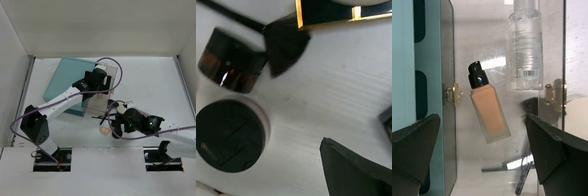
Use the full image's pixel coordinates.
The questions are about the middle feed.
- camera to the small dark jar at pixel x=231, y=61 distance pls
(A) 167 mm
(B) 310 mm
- A
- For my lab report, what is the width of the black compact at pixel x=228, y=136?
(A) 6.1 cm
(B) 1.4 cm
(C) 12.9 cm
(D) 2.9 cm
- A
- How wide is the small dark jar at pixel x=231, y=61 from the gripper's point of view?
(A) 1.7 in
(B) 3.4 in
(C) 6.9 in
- A
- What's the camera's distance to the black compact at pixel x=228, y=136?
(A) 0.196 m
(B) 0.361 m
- A
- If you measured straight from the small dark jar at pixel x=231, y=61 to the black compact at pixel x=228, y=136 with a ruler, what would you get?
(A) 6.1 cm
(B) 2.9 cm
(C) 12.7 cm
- A
